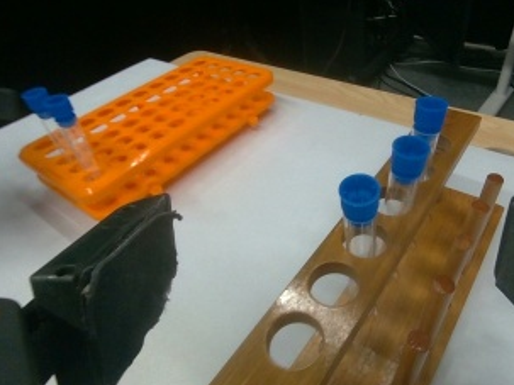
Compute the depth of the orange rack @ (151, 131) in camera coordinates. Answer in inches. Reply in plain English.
From where the picture was taken, the orange rack @ (151, 131) is about 13.6 inches away.
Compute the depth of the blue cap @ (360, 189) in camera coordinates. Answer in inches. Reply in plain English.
From where the picture was taken, the blue cap @ (360, 189) is about 5.9 inches away.
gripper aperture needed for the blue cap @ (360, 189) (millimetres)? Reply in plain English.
The span of the blue cap @ (360, 189) from edge to edge is 15 millimetres.
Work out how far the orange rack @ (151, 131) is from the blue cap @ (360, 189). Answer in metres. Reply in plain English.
Going straight from the orange rack @ (151, 131) to the blue cap @ (360, 189) covers 0.260 metres.
